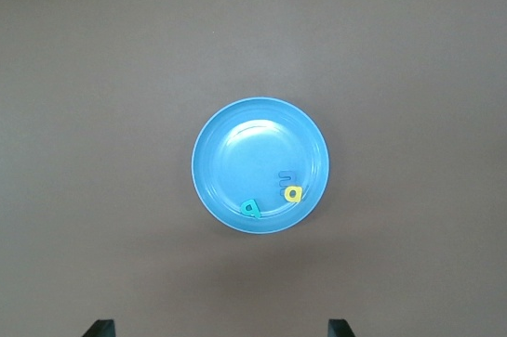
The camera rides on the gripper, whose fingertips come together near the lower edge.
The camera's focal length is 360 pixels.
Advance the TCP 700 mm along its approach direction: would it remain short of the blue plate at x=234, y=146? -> No
